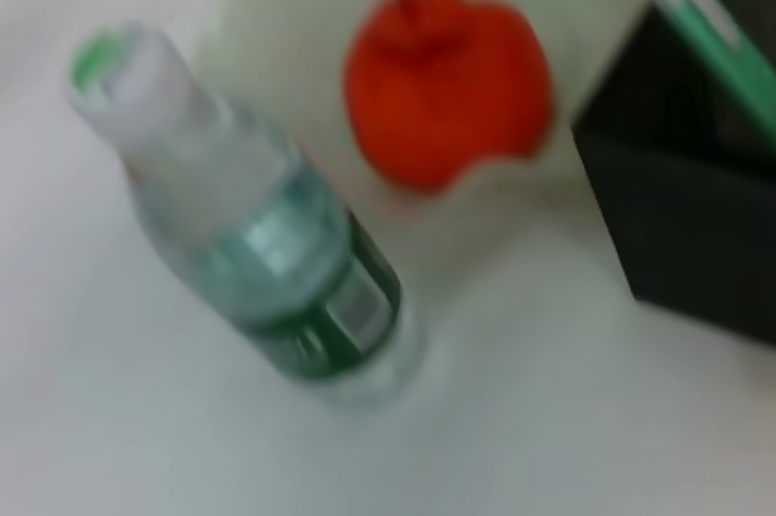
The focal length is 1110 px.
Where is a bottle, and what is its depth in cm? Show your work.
Location: (238, 214)
Edge pixels: (174, 270), (309, 162)
Size in the image = √((309 - 174)² + (270 - 162)²) = 173 px
Physical size ≈ 5.6 cm
Distance from the camera = focal length × physical size / size in the image = 1110 × 5.6 / 173 = 35.9 cm
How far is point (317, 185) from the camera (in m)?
0.360
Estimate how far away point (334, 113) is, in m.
0.501
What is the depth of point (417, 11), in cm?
43.1
